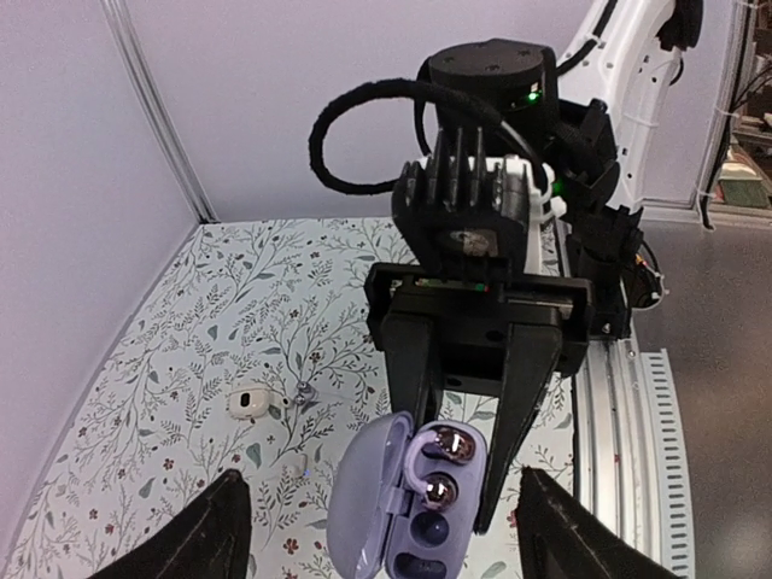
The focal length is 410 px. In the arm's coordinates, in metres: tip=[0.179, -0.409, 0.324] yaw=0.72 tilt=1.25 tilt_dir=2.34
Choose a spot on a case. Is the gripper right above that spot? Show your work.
Case: pixel (379, 521)
Spot straight below the gripper: (401, 524)
Gap right in the picture ≈ -0.006 m
Gap up in the picture ≈ 0.000 m
Picture right, in the arm's axes = (cos(yaw), sin(yaw)) = (cos(0.72), sin(0.72)) = (0.752, 0.659)
Picture up, in the arm's axes = (-sin(yaw), cos(yaw)) = (-0.659, 0.752)
Move = gap right · picture right + gap up · picture up = -0.006 · (0.752, 0.659) + 0.000 · (-0.659, 0.752) = (-0.005, -0.004) m
Goal = tip + move = (0.179, -0.409) + (-0.005, -0.004) = (0.174, -0.413) m
Distance to move = √((-0.005)² + (-0.004)²) = 0.006 m
Lined up (within 0.02 m)? 0.006 < 0.02, so yes
